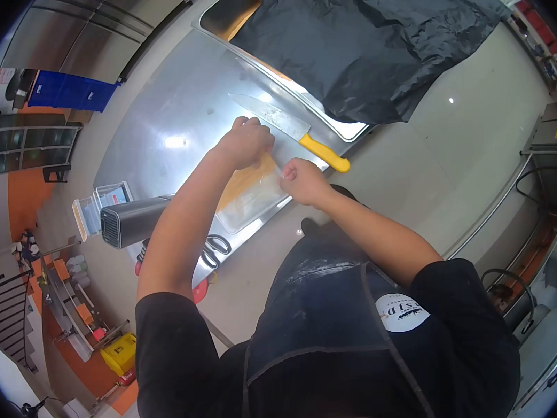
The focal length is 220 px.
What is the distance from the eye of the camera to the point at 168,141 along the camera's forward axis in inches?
23.68

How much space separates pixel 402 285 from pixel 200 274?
57.1 centimetres

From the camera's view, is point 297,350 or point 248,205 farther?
point 248,205

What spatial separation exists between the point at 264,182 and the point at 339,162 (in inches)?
7.08

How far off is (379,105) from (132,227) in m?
0.687

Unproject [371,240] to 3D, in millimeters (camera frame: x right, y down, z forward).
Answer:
(157, 53, 337)

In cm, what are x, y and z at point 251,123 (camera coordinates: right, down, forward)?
(-5.4, -16.8, 39.9)

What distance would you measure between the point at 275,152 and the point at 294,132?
81 millimetres

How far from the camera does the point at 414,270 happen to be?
300 mm

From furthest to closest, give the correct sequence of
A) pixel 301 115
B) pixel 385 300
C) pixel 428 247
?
pixel 301 115 → pixel 428 247 → pixel 385 300

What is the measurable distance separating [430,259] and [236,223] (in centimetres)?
42.7

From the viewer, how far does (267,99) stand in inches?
20.08

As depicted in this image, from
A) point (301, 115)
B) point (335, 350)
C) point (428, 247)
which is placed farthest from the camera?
point (301, 115)

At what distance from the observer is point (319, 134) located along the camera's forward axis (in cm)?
49.5

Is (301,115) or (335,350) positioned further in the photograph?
(301,115)

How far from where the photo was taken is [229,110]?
54.3 cm

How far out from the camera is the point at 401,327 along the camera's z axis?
0.180 meters

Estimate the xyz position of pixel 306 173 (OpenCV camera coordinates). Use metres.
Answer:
(0.053, -0.067, 0.400)

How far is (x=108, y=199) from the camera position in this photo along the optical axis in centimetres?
62.7

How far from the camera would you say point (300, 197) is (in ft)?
1.300

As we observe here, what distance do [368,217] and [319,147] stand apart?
22.4 cm

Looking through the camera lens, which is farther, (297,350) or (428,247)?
(428,247)

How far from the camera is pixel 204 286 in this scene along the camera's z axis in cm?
119.4
